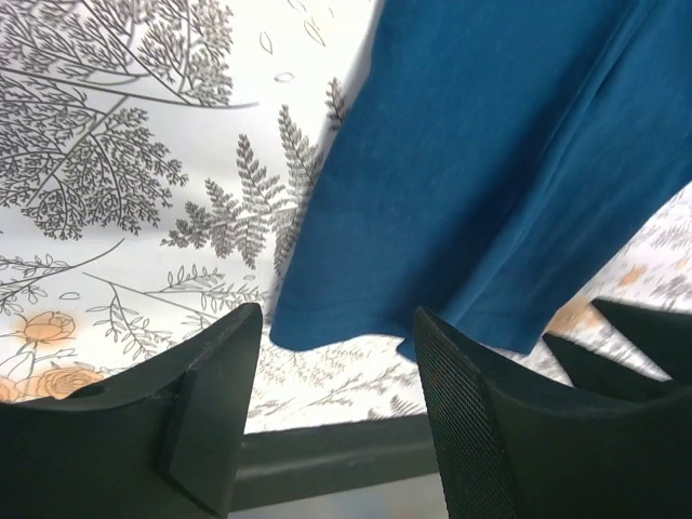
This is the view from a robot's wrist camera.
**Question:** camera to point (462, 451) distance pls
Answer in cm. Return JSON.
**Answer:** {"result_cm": 8.8}

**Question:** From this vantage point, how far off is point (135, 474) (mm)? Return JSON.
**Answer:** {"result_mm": 62}

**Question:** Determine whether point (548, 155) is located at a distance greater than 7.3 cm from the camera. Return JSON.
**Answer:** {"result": true}

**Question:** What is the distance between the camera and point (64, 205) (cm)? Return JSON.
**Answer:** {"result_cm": 14.4}

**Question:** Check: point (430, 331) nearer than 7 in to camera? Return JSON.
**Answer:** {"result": true}

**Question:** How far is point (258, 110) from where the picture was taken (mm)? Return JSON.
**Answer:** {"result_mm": 144}

